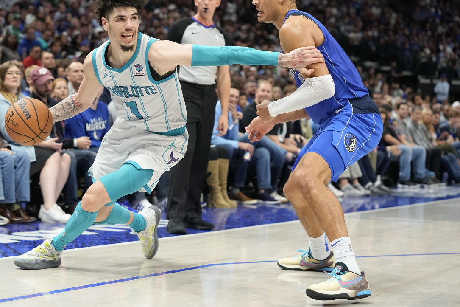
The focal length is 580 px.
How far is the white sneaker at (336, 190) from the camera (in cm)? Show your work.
Edge pixels: (327, 183), (342, 196)
Real span across the view: about 30.7 cm
Span in pixels = sqrt((342 - 327)^2 + (196 - 183)^2) = 20 px
Depth = focal length * real span / span in pixels = 580 * 30.7 / 20 = 890.3 cm
